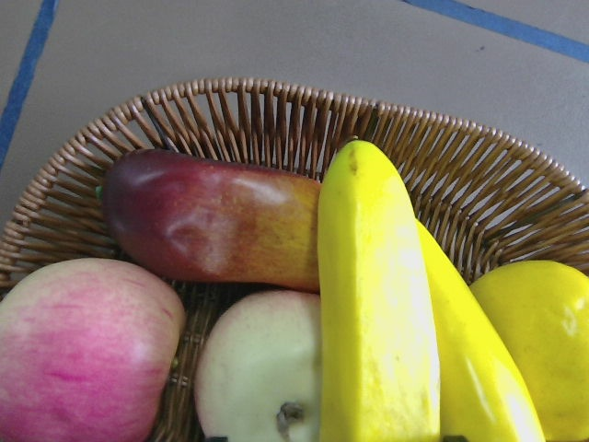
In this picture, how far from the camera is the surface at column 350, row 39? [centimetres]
About 24 centimetres from the camera.
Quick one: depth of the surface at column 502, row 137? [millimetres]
Maybe 200 millimetres.
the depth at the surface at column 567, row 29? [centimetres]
Around 25 centimetres.
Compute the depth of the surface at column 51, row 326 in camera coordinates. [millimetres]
It's about 152 millimetres away.
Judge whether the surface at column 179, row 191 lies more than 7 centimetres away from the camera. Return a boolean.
True
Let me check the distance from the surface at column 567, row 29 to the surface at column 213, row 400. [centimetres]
Close to 27 centimetres.
